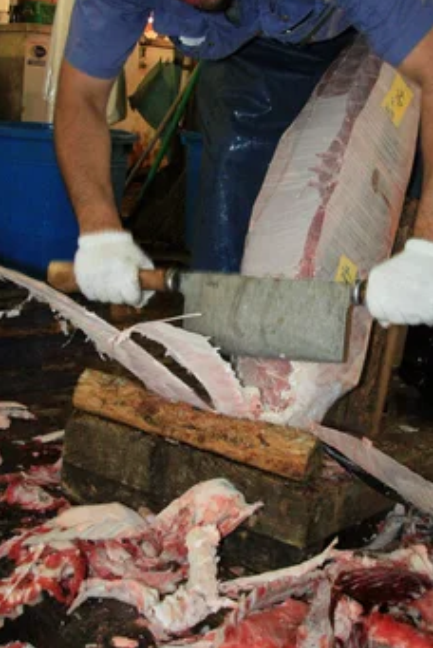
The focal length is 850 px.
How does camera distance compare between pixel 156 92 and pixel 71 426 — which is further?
pixel 156 92

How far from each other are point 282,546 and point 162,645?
1.24ft

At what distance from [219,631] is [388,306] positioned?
77cm

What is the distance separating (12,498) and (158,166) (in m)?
4.15

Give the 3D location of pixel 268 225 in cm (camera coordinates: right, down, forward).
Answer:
(14, -26, 222)

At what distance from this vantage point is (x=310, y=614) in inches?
61.5

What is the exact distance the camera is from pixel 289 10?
223 centimetres

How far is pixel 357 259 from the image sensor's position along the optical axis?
7.22 ft

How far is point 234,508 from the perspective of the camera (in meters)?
1.81

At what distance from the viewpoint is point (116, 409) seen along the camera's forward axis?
6.65 feet

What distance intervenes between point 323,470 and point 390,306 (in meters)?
0.40

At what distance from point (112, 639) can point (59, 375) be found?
1.78 metres

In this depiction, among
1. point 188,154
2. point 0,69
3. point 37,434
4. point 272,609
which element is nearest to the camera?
point 272,609

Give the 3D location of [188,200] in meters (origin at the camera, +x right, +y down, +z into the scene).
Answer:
(-0.18, -0.79, 5.45)

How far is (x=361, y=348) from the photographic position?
2.18m

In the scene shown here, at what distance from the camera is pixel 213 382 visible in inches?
80.2

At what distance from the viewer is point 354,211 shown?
2189 mm

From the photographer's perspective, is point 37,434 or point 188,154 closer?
point 37,434

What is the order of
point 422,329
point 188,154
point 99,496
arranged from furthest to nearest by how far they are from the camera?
point 188,154, point 422,329, point 99,496

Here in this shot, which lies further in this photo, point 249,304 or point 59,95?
point 59,95

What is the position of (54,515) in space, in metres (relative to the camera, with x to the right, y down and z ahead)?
(-0.39, 0.46, 2.02)

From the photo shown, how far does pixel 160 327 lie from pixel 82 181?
0.74 metres

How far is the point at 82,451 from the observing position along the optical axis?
6.74ft
